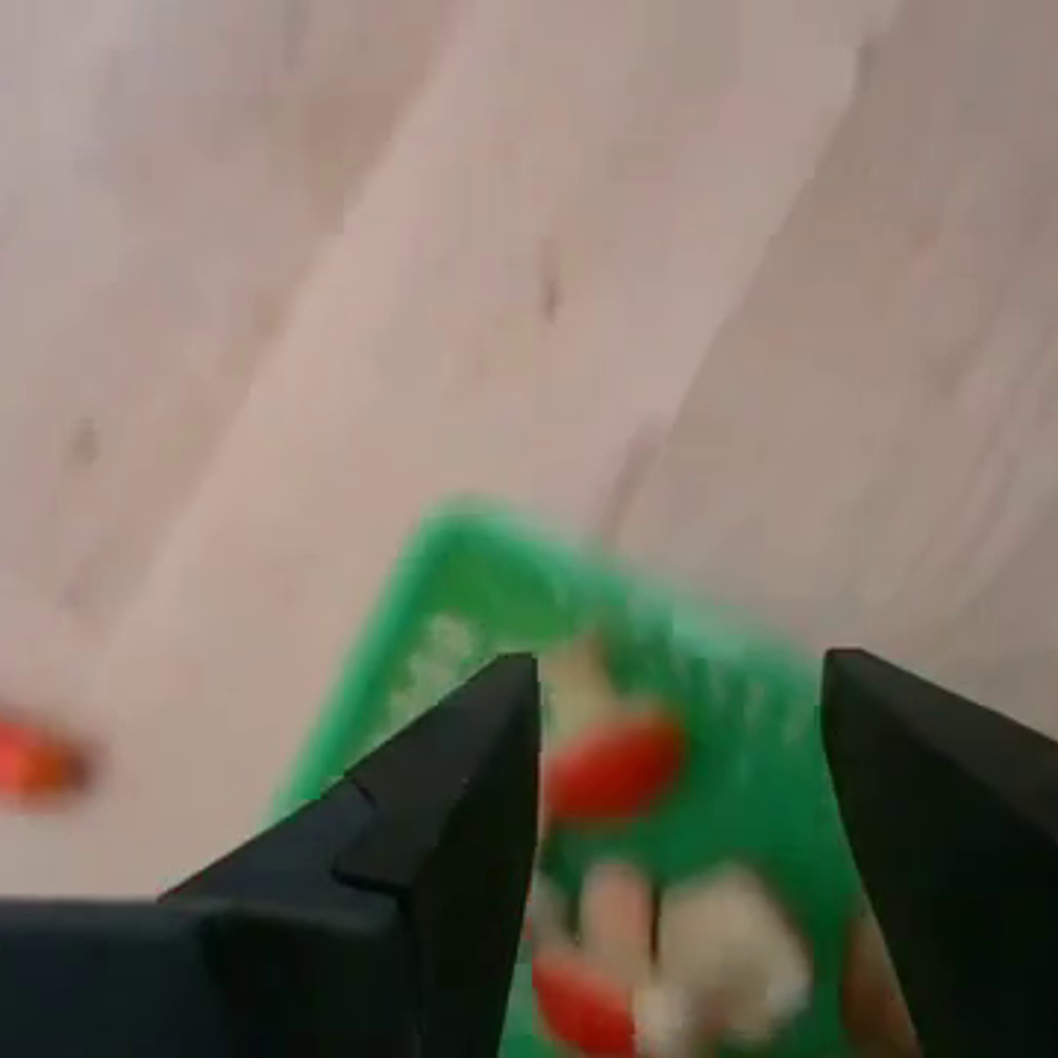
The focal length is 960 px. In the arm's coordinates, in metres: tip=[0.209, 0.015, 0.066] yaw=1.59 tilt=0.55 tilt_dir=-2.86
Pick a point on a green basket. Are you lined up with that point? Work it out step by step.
Green basket: pixel (492, 592)
Going straight down, the gripper lands at: (704, 710)
Offset right in the picture ≈ -0.031 m
Offset up in the picture ≈ 0.018 m
Picture right, in the arm's axes = (cos(yaw), sin(yaw)) = (cos(1.59), sin(1.59)) = (-0.019, 1.000)
Picture up, in the arm's axes = (-sin(yaw), cos(yaw)) = (-1.000, -0.019)
Move = offset right * picture right + offset up * picture up = -0.031 * (-0.019, 1.000) + 0.018 * (-1.000, -0.019) = (-0.017, -0.031) m
Goal = tip + move = (0.209, 0.015) + (-0.017, -0.031) = (0.192, -0.016) m
Distance to move = sqrt((-0.017)^2 + (-0.031)^2) = 0.035 m
Lined up (within 0.02 m)? 0.035 >= 0.02, so no
